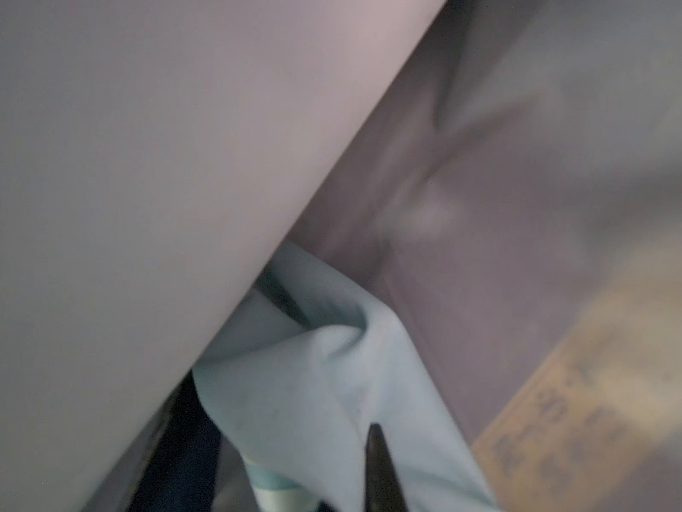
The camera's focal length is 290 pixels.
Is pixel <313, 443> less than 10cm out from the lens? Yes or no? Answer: Yes
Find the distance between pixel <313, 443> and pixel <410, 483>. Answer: Around 2.6cm
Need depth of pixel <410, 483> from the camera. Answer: Around 7.2cm
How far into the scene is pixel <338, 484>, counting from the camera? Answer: Around 6.8cm
